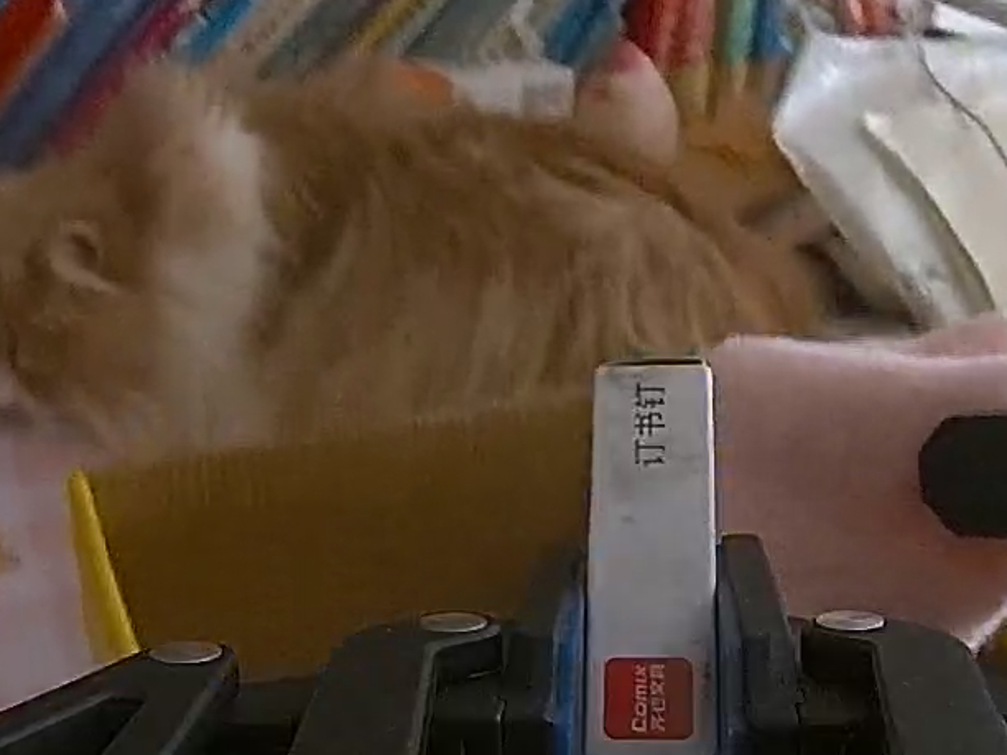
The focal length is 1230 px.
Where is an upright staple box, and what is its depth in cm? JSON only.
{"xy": [652, 551], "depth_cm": 13.0}
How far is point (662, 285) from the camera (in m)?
0.52
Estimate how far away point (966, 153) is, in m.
0.71
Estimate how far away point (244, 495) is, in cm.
34.4
